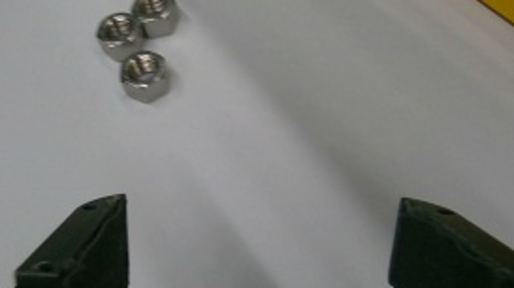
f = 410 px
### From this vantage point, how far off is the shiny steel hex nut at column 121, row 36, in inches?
roughly 8.4 in

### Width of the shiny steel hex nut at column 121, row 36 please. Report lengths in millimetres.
roughly 22 mm

